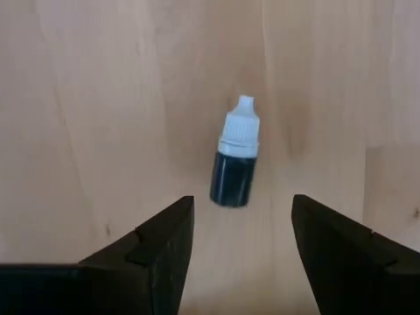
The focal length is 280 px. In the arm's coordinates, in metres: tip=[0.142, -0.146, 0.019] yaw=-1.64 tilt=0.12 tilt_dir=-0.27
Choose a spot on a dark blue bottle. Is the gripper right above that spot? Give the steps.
Dark blue bottle: at (235, 161)
Where the gripper would land: (243, 196)
Error right in the image: about -0.003 m
Error up in the image: about 0.017 m
Image right, in the arm's axes = (cos(yaw), sin(yaw)) = (cos(-1.64), sin(-1.64)) = (-0.069, -0.998)
Image up, in the arm's axes = (-sin(yaw), cos(yaw)) = (0.998, -0.069)
Move = error right * image right + error up * image up = -0.003 * (-0.069, -0.998) + 0.017 * (0.998, -0.069) = (0.017, 0.002) m
Goal = tip + move = (0.142, -0.146) + (0.017, 0.002) = (0.159, -0.144) m
Length of the move = sqrt(0.017^2 + 0.002^2) = 0.017 m
Lined up (within 0.02 m)? 0.017 < 0.02, so yes
